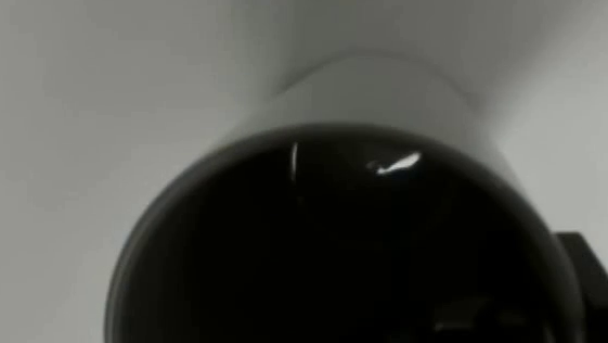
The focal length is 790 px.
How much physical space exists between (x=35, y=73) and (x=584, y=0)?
16.9cm

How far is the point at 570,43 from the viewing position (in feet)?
0.786

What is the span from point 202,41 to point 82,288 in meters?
0.092

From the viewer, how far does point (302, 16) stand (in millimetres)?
243

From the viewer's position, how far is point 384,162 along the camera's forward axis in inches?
10.06

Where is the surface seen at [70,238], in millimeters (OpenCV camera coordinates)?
(-74, 22, 268)

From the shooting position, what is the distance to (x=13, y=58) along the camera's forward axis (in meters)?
0.253

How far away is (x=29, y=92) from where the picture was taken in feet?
0.837

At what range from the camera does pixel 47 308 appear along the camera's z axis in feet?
0.903

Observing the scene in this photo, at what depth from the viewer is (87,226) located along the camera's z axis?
26.6 centimetres

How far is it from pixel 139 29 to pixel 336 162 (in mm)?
72

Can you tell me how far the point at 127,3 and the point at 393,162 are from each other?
9.4 cm

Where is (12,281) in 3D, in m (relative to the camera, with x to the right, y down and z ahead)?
(-0.095, 0.036, 0.273)

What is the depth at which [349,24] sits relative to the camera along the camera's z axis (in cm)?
24.3

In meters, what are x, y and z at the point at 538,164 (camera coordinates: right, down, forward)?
(0.076, -0.002, 0.251)

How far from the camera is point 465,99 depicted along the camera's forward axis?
0.246 m

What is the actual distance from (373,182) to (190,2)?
79 mm
